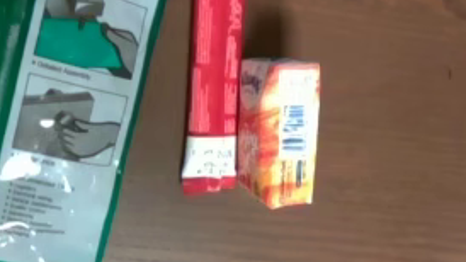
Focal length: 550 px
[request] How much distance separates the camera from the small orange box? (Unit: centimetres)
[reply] ~27.2 centimeters
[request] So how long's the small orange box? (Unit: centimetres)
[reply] ~7.5 centimeters
